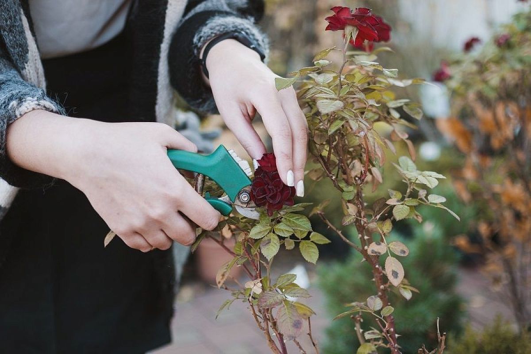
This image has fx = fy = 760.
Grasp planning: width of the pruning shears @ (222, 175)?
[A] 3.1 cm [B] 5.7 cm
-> B
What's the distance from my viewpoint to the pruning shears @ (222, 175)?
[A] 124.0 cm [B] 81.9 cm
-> B
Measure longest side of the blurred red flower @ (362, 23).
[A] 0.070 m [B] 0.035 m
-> A
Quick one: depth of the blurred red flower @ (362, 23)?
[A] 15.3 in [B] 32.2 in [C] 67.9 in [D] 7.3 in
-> B
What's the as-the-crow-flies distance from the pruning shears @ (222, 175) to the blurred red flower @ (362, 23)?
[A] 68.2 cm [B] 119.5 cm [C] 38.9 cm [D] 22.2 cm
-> D
